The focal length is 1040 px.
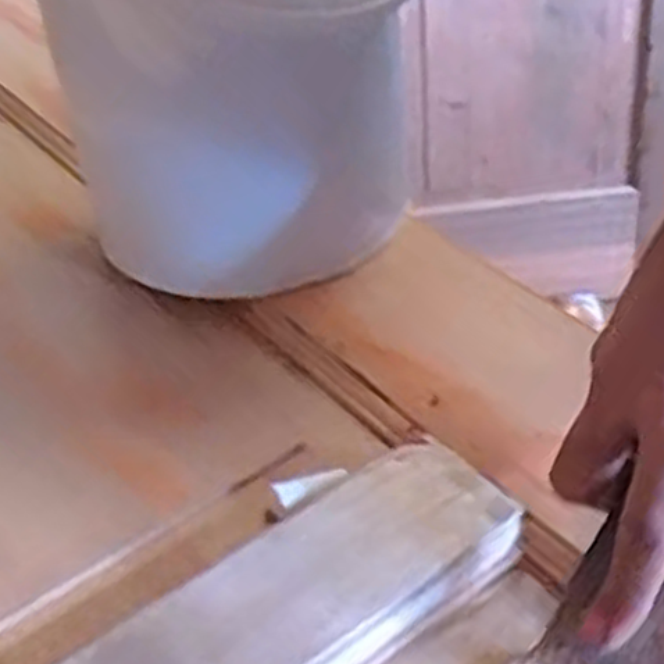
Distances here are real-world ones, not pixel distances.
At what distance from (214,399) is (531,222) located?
1348mm

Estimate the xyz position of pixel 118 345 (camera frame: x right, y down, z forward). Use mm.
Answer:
(-108, 6, 530)

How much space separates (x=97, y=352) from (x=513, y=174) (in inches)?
49.96

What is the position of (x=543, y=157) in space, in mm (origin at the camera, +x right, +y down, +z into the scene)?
(353, -291, 1717)

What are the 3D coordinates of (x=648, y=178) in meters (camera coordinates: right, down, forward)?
(0.542, -0.263, 1.764)

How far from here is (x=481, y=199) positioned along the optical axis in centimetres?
168.9

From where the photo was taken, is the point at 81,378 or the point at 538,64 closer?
the point at 81,378

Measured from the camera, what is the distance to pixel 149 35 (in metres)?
0.462

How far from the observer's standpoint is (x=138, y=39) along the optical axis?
0.463 meters

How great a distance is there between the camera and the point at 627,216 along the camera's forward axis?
5.955 feet

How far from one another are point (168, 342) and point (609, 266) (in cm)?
144.4

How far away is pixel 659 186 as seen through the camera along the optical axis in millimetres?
1764

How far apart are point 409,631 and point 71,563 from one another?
14.0 cm

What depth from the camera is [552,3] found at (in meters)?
1.607

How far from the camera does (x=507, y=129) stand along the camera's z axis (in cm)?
166.1

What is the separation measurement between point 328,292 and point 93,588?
189 millimetres

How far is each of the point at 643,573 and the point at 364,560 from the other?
4.09 inches

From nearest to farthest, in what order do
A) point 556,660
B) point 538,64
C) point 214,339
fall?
1. point 556,660
2. point 214,339
3. point 538,64

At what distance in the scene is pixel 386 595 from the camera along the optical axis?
380 millimetres

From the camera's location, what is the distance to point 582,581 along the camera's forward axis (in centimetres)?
36.5

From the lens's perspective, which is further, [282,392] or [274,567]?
[282,392]

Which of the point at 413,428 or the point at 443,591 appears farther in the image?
the point at 413,428

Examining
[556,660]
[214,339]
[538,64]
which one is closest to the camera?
[556,660]
